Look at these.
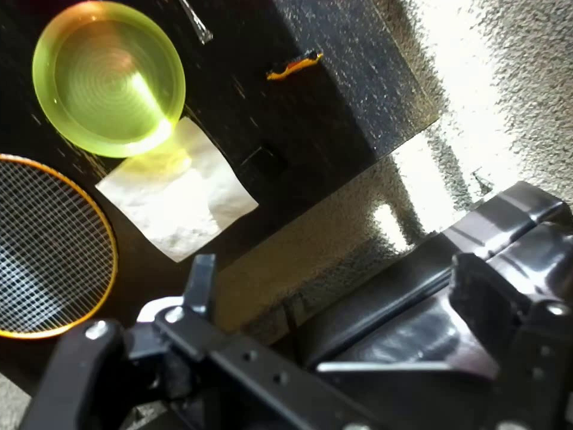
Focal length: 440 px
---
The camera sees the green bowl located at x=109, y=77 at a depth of 556 mm.
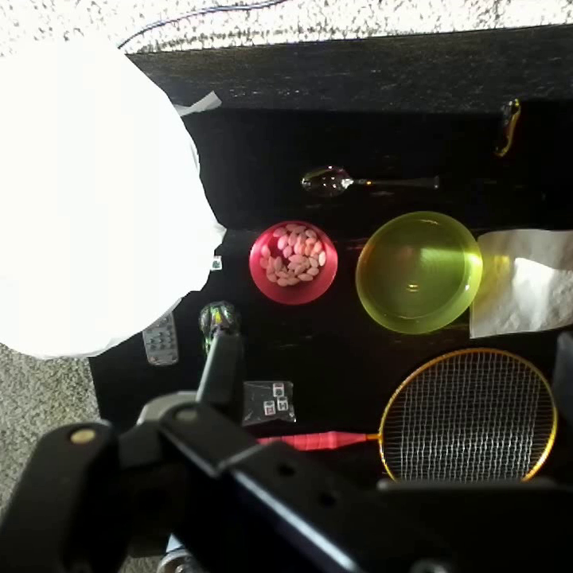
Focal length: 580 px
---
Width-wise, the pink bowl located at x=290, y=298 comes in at 127 mm.
